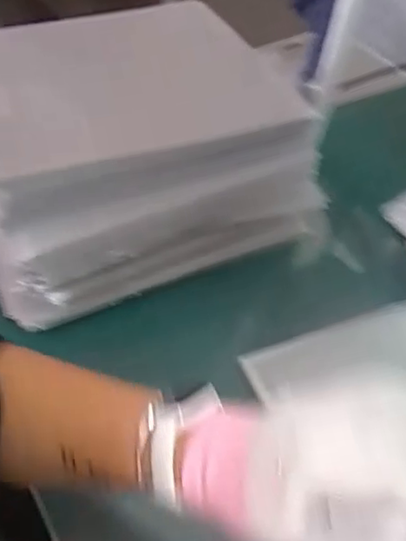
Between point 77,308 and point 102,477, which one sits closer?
point 102,477

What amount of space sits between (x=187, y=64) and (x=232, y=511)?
1.603 feet

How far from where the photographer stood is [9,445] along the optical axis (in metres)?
0.416

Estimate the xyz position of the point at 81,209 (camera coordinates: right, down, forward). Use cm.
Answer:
(-11.4, -5.7, 57.6)

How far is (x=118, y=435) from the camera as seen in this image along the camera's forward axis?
1.349 ft

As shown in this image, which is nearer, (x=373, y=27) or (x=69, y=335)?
(x=69, y=335)

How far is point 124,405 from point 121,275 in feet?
0.786

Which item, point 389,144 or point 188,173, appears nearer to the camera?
point 188,173

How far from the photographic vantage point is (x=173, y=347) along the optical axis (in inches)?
28.48

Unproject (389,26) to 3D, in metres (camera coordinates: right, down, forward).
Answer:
(0.415, -0.547, 1.393)

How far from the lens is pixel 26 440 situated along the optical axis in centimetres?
41.5

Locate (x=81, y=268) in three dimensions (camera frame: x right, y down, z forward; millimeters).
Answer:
(-118, -2, 603)

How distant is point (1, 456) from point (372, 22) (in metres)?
1.304

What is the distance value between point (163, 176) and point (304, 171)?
0.559 feet

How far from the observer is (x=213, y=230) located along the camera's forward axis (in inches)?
26.56

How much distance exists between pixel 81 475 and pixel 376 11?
49.82 inches

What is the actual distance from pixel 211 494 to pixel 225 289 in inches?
15.07

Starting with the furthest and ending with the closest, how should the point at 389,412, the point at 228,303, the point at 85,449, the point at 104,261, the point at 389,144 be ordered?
the point at 389,144
the point at 228,303
the point at 104,261
the point at 85,449
the point at 389,412

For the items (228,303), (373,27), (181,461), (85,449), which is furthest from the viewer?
(373,27)

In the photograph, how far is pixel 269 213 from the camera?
0.694m

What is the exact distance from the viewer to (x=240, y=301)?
75.1 centimetres

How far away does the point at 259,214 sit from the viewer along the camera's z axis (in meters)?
0.691

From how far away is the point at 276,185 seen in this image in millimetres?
680
